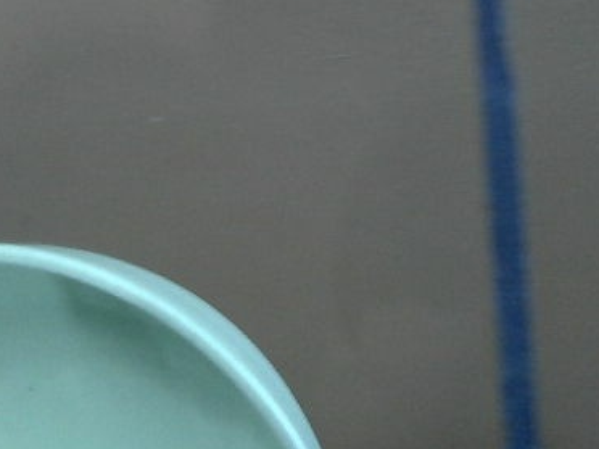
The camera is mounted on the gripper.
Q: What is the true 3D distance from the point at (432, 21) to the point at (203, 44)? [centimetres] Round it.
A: 7 cm or so.
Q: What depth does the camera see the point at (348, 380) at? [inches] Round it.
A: 10 in.
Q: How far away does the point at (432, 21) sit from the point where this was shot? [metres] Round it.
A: The depth is 0.22 m.
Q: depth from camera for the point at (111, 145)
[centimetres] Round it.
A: Around 25 cm.
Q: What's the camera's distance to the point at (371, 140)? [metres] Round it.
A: About 0.23 m.
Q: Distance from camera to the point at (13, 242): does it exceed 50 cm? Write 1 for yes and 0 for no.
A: 0
